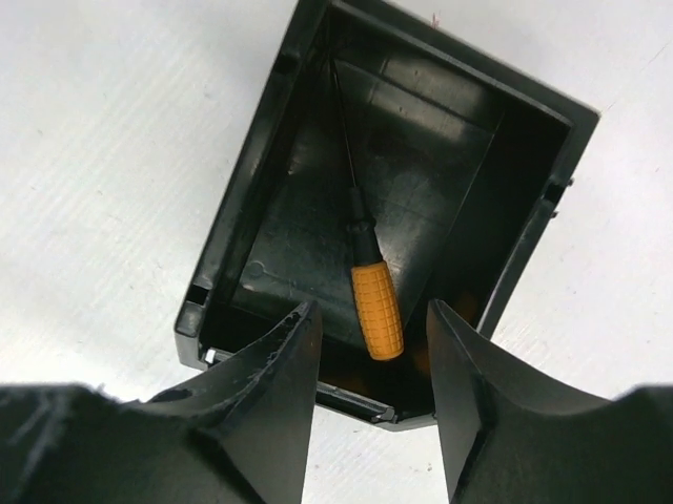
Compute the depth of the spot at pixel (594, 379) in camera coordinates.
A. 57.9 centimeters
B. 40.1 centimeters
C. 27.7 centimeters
C

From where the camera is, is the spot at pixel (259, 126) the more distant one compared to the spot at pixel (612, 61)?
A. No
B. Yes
A

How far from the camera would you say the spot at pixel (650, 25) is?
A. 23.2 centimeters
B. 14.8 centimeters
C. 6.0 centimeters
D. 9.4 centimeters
A

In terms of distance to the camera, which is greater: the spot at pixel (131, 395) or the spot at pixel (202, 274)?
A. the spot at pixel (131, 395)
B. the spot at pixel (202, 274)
A

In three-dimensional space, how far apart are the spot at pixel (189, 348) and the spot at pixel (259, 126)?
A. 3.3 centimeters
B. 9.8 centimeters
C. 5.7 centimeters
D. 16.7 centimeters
B

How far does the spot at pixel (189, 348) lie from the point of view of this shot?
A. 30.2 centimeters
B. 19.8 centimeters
B

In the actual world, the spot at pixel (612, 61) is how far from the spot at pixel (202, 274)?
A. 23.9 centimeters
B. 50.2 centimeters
A

